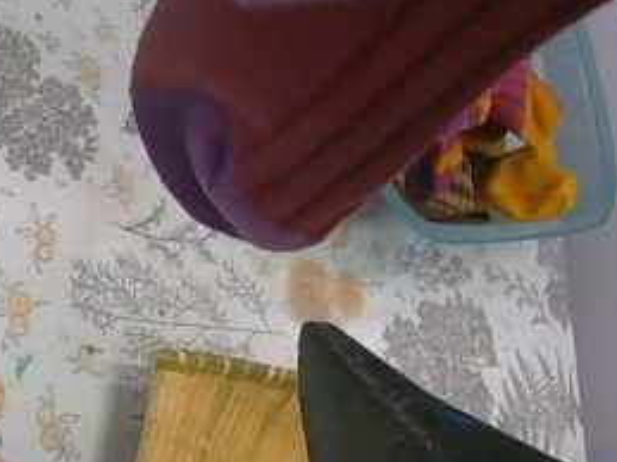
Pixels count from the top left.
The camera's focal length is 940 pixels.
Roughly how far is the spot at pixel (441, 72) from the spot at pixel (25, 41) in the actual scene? approx 30.3cm
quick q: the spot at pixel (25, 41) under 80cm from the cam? Yes
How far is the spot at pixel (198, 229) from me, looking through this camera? The camera is 50.5cm from the spot at pixel (198, 229).
